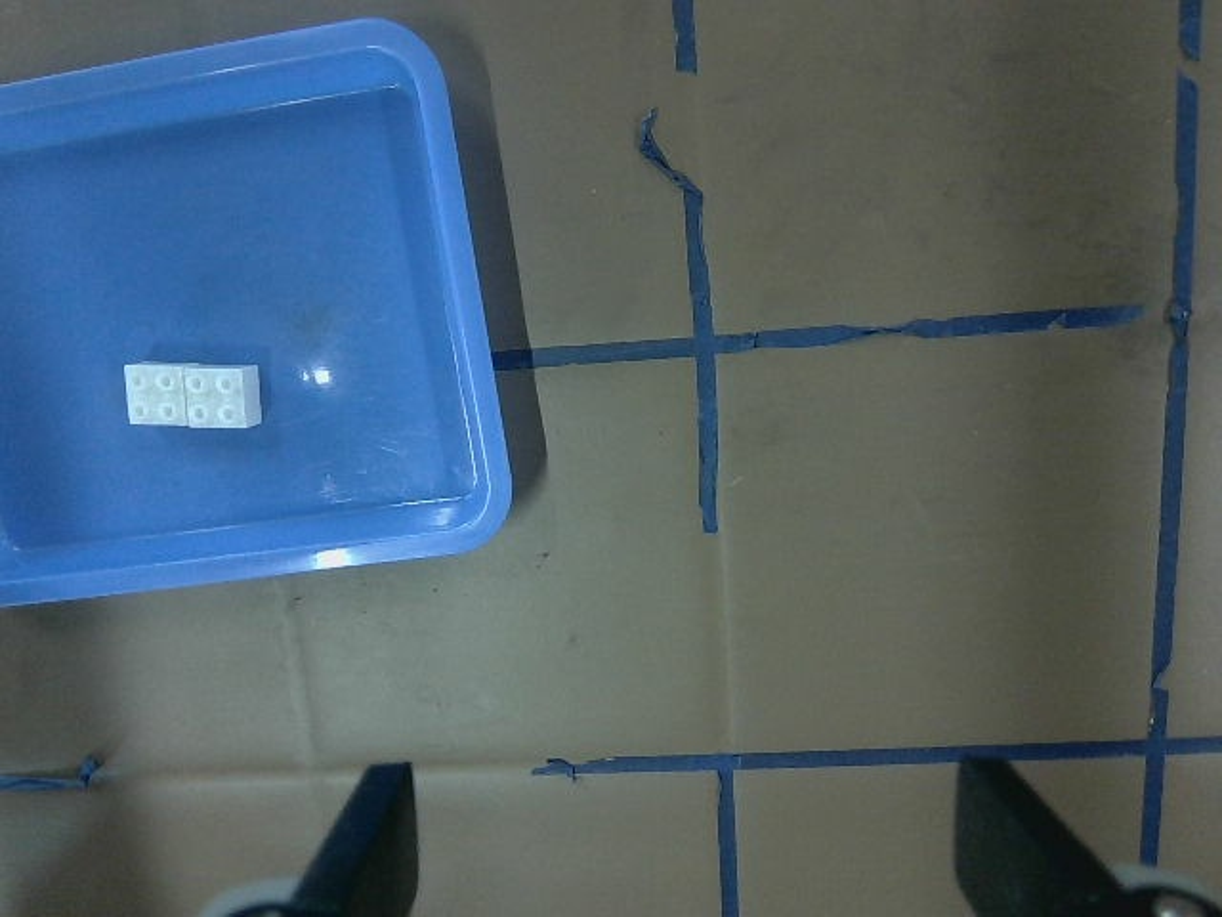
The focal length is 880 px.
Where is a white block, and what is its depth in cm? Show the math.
Position in the image: (222, 392)
Edges: (186, 396), (258, 396)
Span in the image = 258 - 186 = 72 px
True span ~ 3.7 cm
Distance = focal length * true span / span in the image = 880 * 3.7 / 72 = 45.2 cm
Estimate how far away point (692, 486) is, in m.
0.475
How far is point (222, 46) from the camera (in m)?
0.423
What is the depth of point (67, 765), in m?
0.545
